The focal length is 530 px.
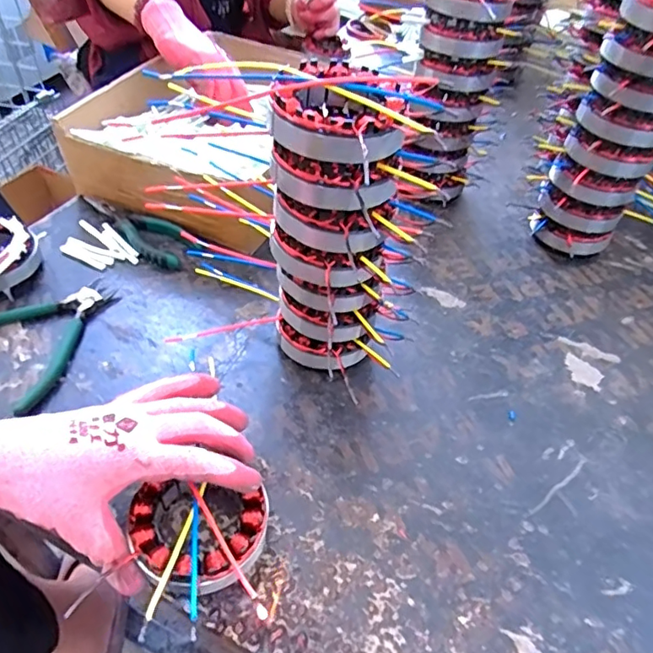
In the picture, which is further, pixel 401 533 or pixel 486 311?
pixel 486 311

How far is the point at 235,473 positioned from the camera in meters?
0.333

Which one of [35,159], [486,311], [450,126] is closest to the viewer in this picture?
[486,311]

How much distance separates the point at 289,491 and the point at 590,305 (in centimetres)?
37.2

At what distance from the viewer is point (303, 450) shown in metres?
0.408

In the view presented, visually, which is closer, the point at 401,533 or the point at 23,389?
the point at 401,533

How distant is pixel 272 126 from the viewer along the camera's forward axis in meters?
0.317

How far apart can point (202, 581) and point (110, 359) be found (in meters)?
0.220

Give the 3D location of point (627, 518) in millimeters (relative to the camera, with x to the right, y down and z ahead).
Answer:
(219, 140, 388)

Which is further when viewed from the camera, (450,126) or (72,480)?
(450,126)

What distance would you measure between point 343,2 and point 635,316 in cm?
82.3

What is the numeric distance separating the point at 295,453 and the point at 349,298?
4.95 inches

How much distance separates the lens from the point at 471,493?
1.289ft

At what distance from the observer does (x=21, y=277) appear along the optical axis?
495 millimetres

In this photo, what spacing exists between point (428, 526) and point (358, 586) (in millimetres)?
66

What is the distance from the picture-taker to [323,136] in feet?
0.989

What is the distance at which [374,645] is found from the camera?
1.049 feet

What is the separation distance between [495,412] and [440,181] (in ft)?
1.010

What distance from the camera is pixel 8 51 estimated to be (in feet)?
4.005

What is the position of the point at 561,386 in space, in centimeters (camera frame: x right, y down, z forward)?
(20.9, 5.4, 47.2)

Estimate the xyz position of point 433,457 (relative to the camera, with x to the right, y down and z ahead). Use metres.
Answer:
(0.082, 0.101, 0.410)

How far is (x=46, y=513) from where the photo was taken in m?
0.295

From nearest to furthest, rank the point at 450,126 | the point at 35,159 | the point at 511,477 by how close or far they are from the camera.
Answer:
the point at 511,477 < the point at 450,126 < the point at 35,159
